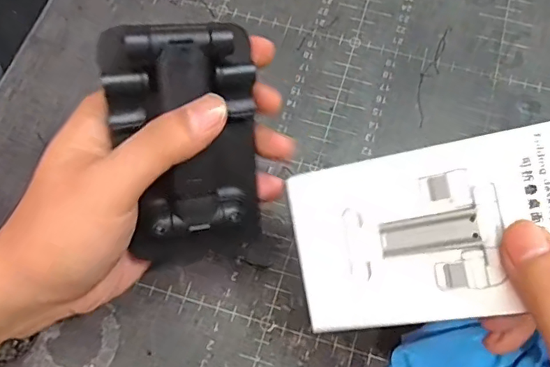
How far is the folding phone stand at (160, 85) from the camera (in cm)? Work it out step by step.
Opposite edges: (162, 25), (201, 256)
True span ≈ 10.6 cm
Span in the image = √((201 − 162)² + (256 − 25)²) = 234 px
Focal length ≈ 500 px
Distance from the camera = focal length × true span / span in the image = 500 × 10.6 / 234 = 22.6 cm
